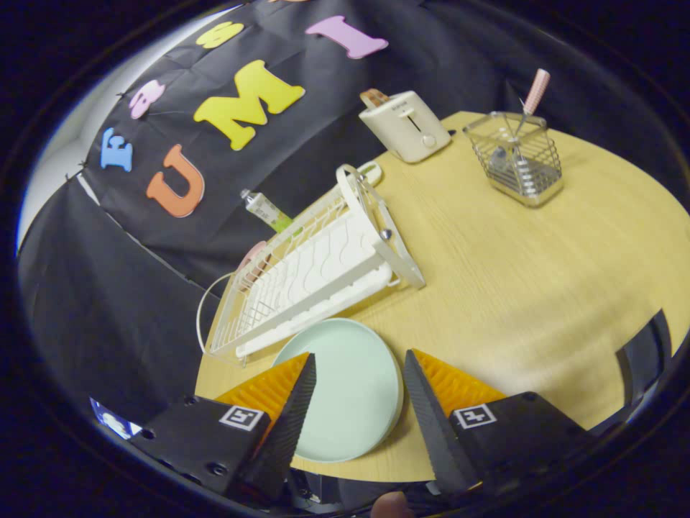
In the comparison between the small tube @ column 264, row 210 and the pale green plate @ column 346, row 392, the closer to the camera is the pale green plate.
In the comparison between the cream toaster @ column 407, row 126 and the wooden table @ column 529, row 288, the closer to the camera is the wooden table.
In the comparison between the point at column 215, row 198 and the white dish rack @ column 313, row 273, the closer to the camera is the white dish rack @ column 313, row 273.
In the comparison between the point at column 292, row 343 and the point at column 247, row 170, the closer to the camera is the point at column 292, row 343.
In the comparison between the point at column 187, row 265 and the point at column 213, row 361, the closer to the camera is the point at column 213, row 361.
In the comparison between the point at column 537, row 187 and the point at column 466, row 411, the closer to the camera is the point at column 466, row 411.
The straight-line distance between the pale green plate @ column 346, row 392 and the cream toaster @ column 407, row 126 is 20 inches.
